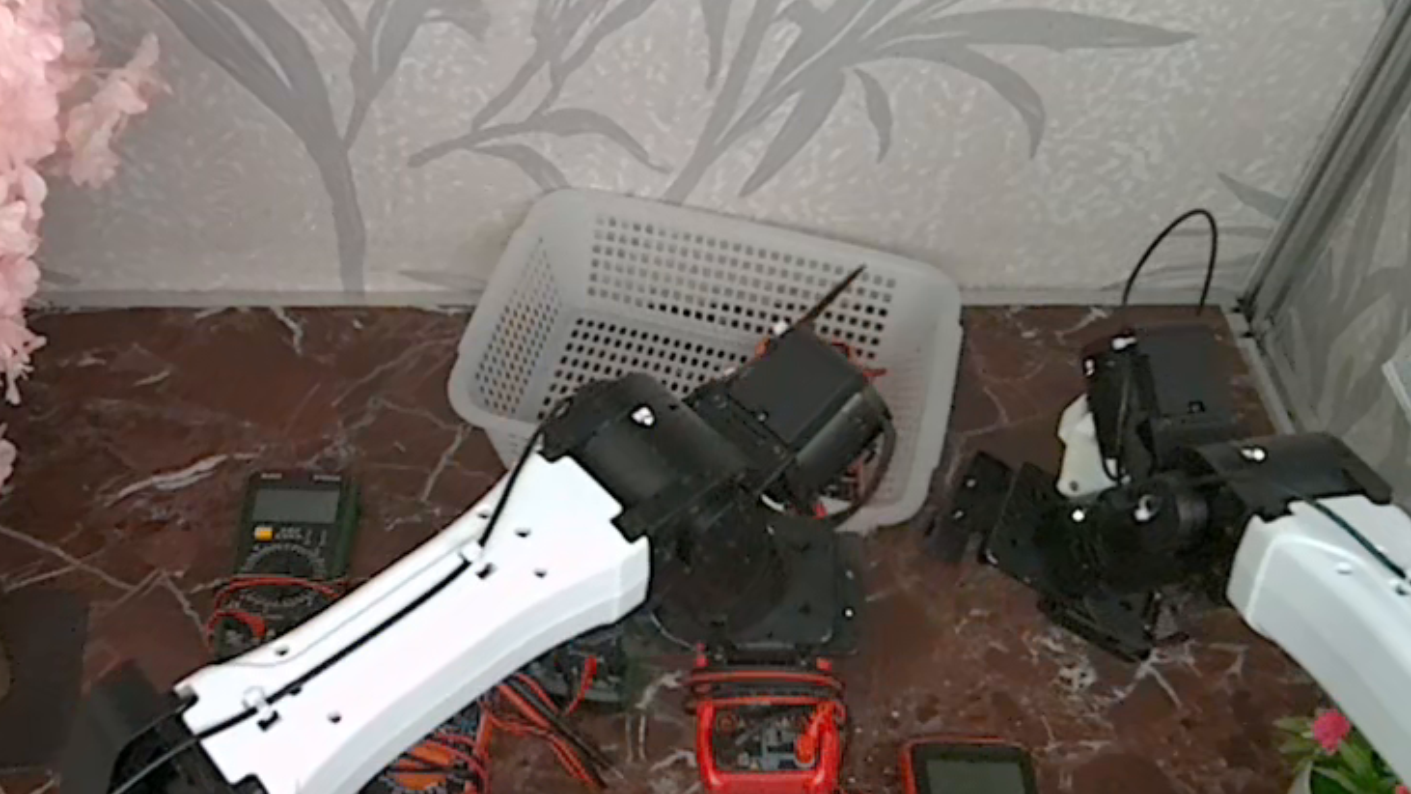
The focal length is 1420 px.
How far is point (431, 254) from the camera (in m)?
1.233
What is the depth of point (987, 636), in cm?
102.6
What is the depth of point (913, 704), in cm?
99.4
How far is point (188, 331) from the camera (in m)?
1.226
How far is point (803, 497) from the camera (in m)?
0.636
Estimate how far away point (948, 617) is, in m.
1.038
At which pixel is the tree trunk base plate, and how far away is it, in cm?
(37, 717), 97.7 cm
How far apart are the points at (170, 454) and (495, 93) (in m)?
0.385
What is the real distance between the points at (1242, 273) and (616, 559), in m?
0.945
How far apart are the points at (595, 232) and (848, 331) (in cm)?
22.3
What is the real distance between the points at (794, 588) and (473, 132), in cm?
56.3
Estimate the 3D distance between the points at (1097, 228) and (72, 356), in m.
0.886
